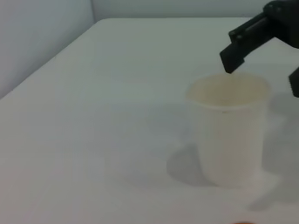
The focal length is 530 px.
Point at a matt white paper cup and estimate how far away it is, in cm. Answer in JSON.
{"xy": [229, 127], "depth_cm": 42.4}
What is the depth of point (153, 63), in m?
0.74
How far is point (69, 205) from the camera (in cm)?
45.2
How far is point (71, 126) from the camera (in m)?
0.59
